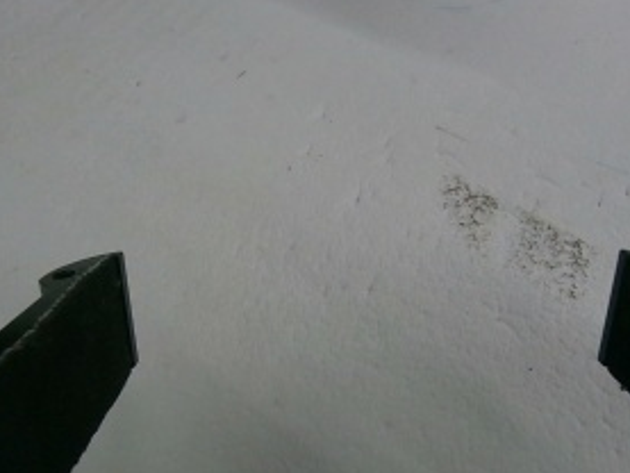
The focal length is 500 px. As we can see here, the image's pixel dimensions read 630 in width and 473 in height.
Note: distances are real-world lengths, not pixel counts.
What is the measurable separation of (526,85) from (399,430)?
0.137 metres

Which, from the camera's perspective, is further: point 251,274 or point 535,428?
point 251,274

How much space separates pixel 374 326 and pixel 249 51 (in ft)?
0.443

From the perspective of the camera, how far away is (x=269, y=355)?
5.55 inches

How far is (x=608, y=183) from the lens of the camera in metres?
0.162

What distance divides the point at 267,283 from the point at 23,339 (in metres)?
0.091

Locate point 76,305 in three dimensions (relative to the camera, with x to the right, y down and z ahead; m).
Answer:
(-0.038, 0.011, 0.079)

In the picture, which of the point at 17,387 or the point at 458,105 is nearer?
the point at 17,387

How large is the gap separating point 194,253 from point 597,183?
134mm

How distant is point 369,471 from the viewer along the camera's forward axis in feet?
0.402

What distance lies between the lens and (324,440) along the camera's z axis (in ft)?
0.418

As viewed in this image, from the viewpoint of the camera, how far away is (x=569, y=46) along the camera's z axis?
7.80 inches

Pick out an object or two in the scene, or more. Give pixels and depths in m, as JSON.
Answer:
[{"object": "white mat", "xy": [310, 205], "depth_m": 0.168}]

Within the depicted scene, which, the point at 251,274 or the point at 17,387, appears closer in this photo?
the point at 17,387

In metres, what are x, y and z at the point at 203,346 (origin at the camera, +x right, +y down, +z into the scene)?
(-0.033, 0.032, 0.144)

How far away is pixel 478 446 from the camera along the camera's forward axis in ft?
0.405

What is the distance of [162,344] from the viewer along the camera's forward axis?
0.146m

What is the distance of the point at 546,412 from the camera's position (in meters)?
0.126
